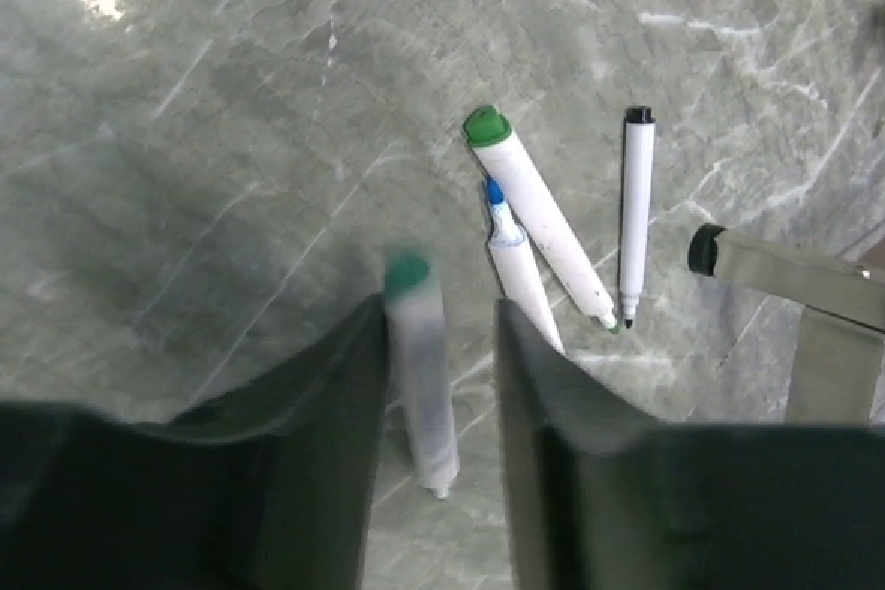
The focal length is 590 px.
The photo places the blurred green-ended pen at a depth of 16.1 cm.
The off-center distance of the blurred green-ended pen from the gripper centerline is 0.6 cm left.
